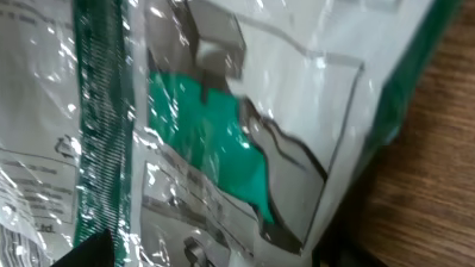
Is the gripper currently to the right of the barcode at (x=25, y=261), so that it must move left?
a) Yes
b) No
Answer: a
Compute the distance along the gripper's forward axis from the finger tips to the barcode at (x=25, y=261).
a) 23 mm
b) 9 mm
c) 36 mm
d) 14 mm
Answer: c
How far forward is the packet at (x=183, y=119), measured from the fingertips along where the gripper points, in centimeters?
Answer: 0.9 cm.
